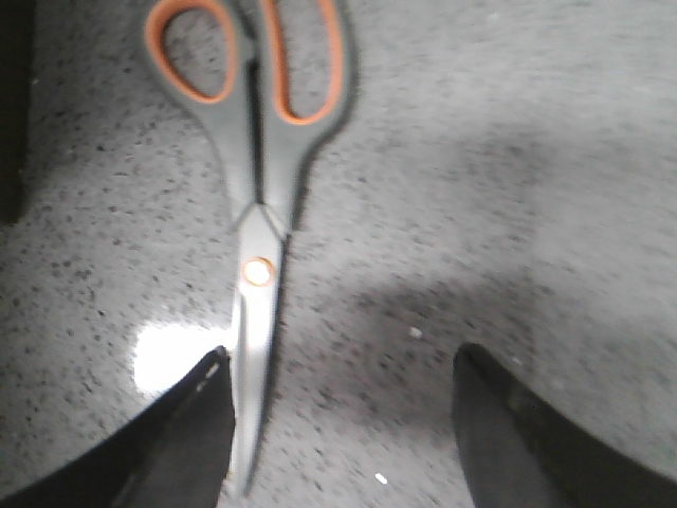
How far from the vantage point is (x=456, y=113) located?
20.0 centimetres

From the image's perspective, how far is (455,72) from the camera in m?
0.202

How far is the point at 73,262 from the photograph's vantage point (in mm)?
194

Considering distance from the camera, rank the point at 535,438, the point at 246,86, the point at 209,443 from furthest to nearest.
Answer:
the point at 246,86 > the point at 209,443 > the point at 535,438

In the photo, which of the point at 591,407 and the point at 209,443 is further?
the point at 591,407

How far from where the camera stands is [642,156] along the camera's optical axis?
0.200 metres

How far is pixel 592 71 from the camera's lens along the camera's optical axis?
20.2 centimetres

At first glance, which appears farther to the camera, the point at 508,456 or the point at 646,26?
the point at 646,26

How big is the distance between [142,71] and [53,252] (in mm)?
76

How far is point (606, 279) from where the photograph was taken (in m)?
0.196

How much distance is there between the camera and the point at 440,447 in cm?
19.1

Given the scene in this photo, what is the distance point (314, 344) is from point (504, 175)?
9.6 cm

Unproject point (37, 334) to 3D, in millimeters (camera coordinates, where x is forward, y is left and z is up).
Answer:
(192, 112, -34)

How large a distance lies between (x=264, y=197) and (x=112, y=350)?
80mm

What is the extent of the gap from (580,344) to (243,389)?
12.5cm

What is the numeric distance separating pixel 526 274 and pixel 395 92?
0.086 m

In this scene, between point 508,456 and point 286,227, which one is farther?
point 286,227

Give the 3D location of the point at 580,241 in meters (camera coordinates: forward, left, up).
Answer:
(0.197, -0.090, 0.000)

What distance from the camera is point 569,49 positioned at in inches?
7.99

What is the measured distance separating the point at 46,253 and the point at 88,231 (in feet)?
0.057

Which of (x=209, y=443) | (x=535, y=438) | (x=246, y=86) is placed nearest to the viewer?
(x=535, y=438)

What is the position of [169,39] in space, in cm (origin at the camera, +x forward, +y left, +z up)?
(19.9, 6.6, 7.7)

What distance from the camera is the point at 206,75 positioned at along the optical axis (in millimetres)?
198
